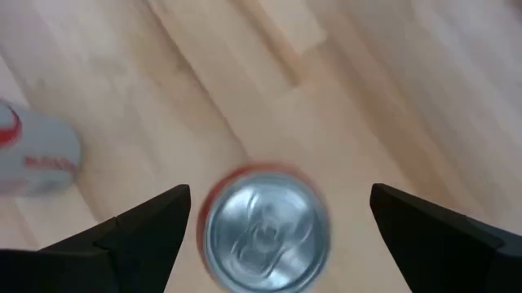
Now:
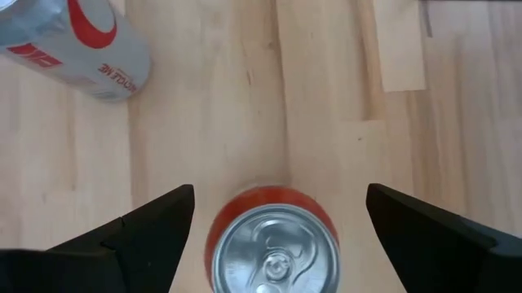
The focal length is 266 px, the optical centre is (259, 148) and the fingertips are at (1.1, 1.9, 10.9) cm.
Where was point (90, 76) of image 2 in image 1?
[20, 176]
